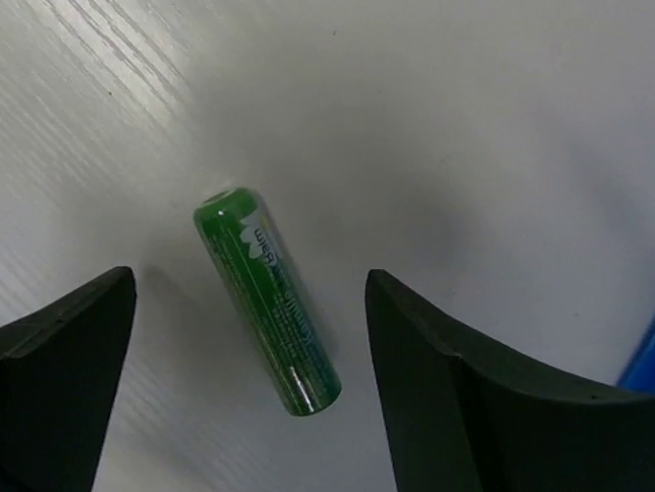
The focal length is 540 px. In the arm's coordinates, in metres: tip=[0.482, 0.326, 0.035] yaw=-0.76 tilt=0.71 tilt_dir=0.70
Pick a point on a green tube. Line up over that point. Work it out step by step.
Green tube: at (234, 222)
Going straight down, the gripper lands at: (247, 279)
Error right in the picture ≈ -0.004 m
Error up in the picture ≈ 0.017 m
Picture right, in the arm's axes = (cos(yaw), sin(yaw)) = (cos(-0.76), sin(-0.76)) = (0.725, -0.689)
Picture up, in the arm's axes = (-sin(yaw), cos(yaw)) = (0.689, 0.725)
Move = error right × picture right + error up × picture up = -0.004 × (0.725, -0.689) + 0.017 × (0.689, 0.725) = (0.009, 0.015) m
New position = tip + move = (0.482, 0.326) + (0.009, 0.015) = (0.491, 0.341) m
Length of the move = √(0.009² + 0.015²) = 0.017 m
Lined up before the move (within 0.02 m)? 0.017 < 0.02, so yes
